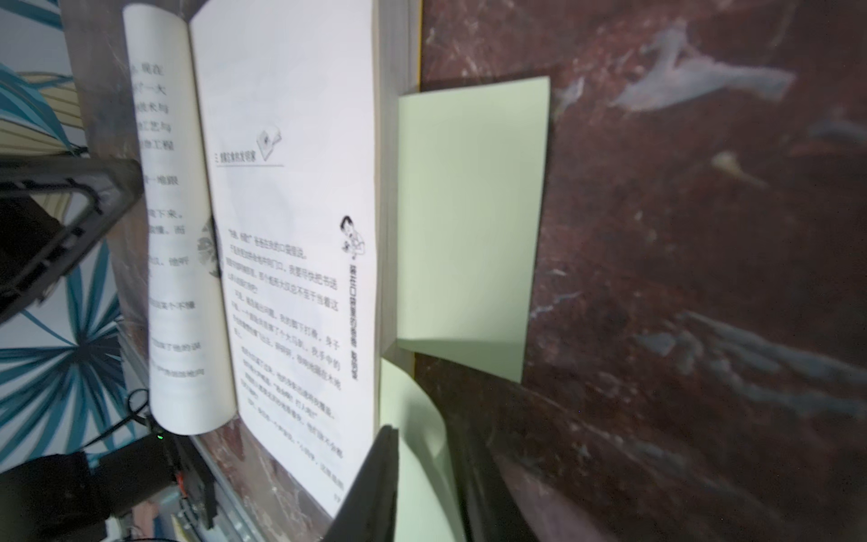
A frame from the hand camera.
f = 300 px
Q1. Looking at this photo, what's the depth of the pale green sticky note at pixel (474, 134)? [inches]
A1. 3.4 inches

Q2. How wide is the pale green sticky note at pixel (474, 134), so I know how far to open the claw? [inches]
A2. 1.8 inches

